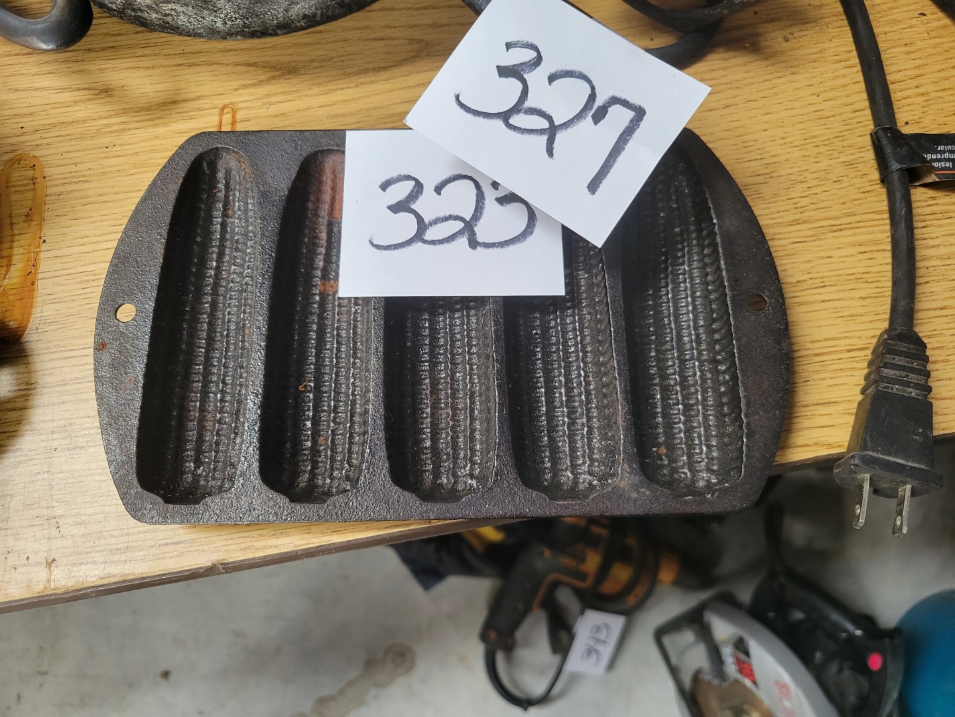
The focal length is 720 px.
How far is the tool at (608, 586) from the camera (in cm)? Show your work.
Opposite edges: (494, 688), (683, 555)
Physical span across the line of sight: about 28.6 cm
Span in pixels = sqrt((683 - 494)^2 + (688 - 555)^2) = 231 px
Depth = focal length * physical span / span in pixels = 720 * 28.6 / 231 = 89.1 cm
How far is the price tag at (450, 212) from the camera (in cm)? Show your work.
Opposite edges: (341, 224), (561, 225)
Physical span across the line of sight: about 7.6 cm
Span in pixels = sqrt((561 - 341)^2 + (225 - 224)^2) = 220 px
Depth = focal length * physical span / span in pixels = 720 * 7.6 / 220 = 24.9 cm
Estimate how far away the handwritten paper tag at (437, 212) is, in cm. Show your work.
Opposite edges: (341, 226), (561, 226)
Physical span across the line of sight: about 7.6 cm
Span in pixels = 561 - 341 = 220 px
Depth = focal length * physical span / span in pixels = 720 * 7.6 / 220 = 24.9 cm
